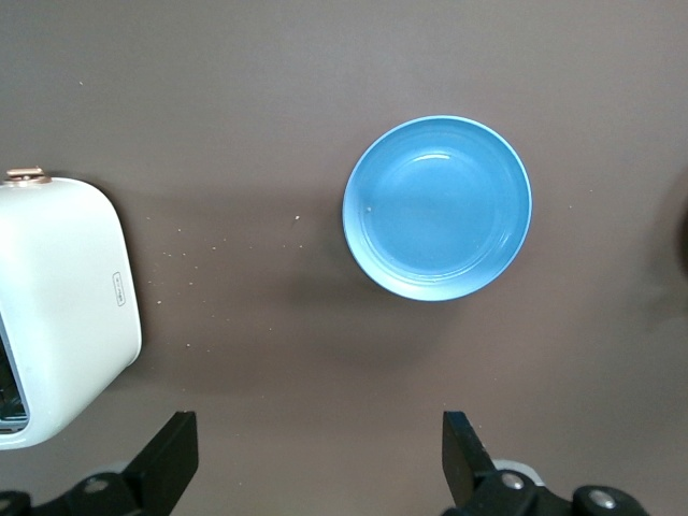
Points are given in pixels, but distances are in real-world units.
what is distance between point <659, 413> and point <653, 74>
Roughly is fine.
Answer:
Straight-line distance, point <659, 413> to point <653, 74>: 42 cm.
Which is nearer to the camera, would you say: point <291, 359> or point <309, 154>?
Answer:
Of point <291, 359> and point <309, 154>, the lower depth value goes to point <309, 154>.
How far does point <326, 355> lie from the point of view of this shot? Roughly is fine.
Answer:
Point <326, 355> sits 52 cm from the camera.
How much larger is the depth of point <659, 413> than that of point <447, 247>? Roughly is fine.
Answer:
The depth offset of point <659, 413> relative to point <447, 247> is 7 cm.
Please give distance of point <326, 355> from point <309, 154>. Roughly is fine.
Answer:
Point <326, 355> and point <309, 154> are 24 cm apart.
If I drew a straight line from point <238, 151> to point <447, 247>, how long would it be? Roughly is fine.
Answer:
A straight line from point <238, 151> to point <447, 247> would be 25 cm long.
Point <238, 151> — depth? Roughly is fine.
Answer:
Point <238, 151> sits 45 cm from the camera.
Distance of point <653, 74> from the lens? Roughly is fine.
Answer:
The z-distance from the camera to point <653, 74> is 42 cm.
